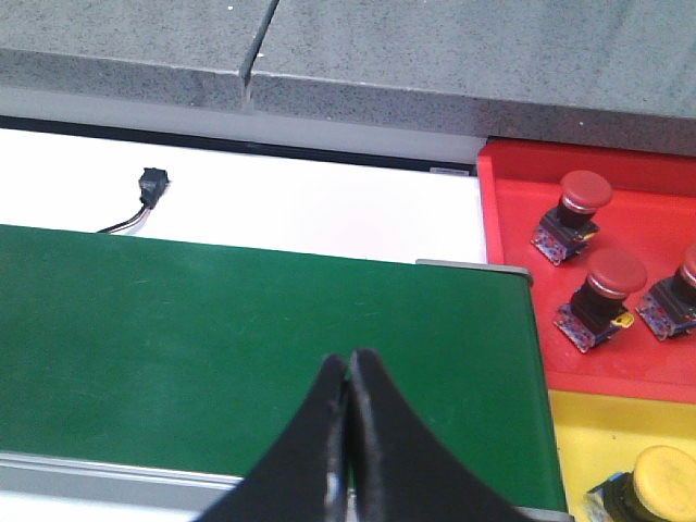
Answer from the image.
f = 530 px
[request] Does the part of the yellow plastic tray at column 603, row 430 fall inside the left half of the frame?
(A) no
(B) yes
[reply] A
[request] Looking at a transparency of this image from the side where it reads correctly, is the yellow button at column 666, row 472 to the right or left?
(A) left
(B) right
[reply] B
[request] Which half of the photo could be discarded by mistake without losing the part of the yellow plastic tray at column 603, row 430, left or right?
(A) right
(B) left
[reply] B
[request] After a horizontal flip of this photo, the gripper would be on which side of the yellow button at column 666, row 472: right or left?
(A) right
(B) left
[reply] A
